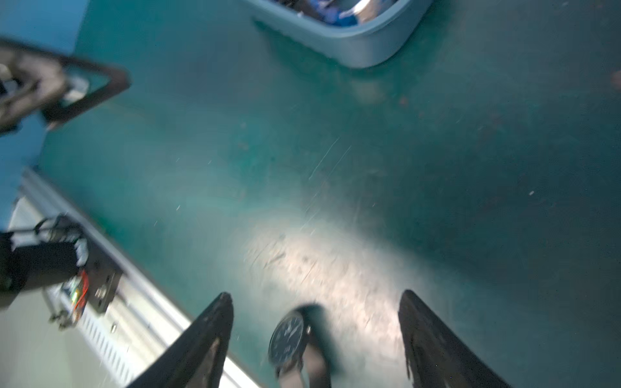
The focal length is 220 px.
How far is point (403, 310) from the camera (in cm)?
9.4
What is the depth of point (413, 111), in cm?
19.1
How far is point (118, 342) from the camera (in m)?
0.298
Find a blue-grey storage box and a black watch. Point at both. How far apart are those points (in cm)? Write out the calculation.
Blue-grey storage box: pixel (363, 45), depth ≈ 16.7 cm
Black watch: pixel (294, 353), depth ≈ 17.0 cm
Gap across the image ≈ 22.9 cm
Depth gap = 17.0 - 16.7 = 0.3 cm
Straight-line distance = sqrt(gap across the image^2 + depth gap^2) = sqrt(22.9^2 + 0.3^2) = 22.9 cm
